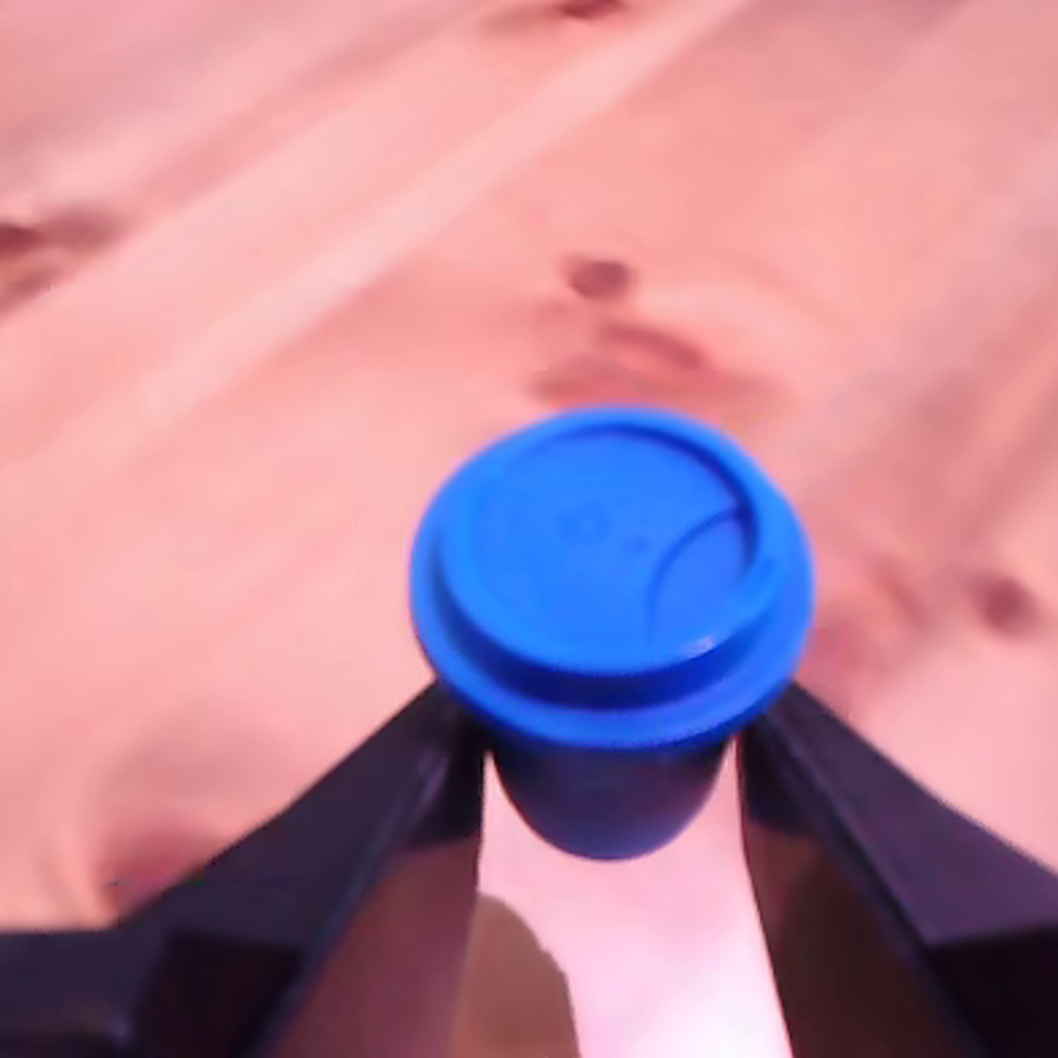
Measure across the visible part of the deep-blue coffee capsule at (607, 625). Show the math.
Actual span ~ 3.2 cm
Opposite edges: (470, 711), (794, 511)
Span in pixels = sqrt((794 - 470)**2 + (711 - 511)**2) = 381 px
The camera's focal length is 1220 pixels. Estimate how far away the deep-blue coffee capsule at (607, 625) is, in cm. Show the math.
Depth = focal length * actual span / span in pixels = 1220 * 3.2 / 381 = 10.2 cm
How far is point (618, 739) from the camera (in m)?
0.095
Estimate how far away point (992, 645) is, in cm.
21.9
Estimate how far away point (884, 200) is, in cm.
29.1
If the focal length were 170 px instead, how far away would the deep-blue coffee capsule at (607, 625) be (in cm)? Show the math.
Depth = focal length * actual span / span in pixels = 170 * 3.2 / 381 = 1.4 cm
